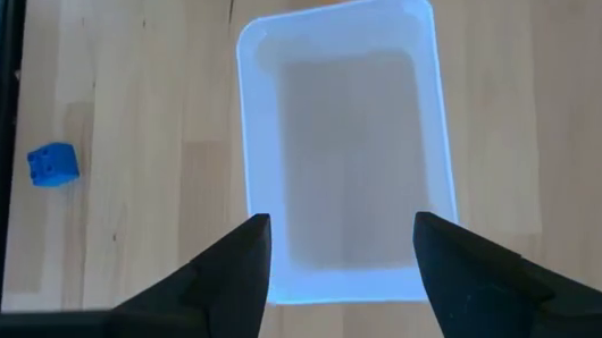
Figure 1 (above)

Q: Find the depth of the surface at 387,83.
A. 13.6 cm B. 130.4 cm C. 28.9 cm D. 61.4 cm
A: C
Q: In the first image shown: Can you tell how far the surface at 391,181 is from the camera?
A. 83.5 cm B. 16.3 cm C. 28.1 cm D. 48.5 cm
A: C
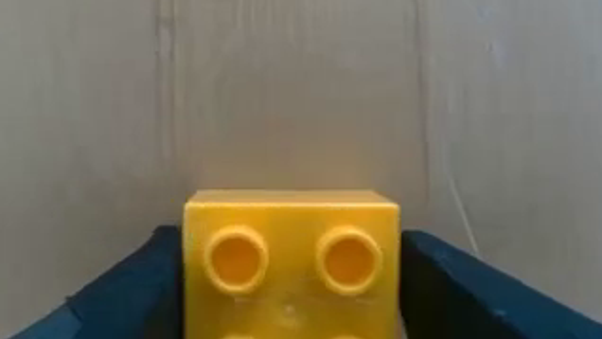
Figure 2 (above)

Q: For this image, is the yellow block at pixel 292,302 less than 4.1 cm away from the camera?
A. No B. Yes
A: A
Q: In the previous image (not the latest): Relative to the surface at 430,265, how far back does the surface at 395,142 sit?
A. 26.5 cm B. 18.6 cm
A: B
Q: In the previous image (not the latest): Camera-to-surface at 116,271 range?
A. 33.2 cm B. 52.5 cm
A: A
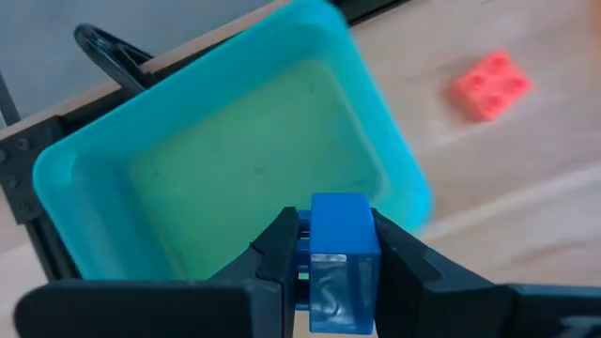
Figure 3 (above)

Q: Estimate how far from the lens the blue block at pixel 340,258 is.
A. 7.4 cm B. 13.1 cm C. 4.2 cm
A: A
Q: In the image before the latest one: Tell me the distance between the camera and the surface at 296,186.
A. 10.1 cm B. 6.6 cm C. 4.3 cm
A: A
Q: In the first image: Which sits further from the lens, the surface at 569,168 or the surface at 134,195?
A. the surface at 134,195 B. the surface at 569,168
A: A
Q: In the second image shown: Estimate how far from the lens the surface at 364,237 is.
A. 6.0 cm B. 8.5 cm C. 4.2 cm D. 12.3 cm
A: B
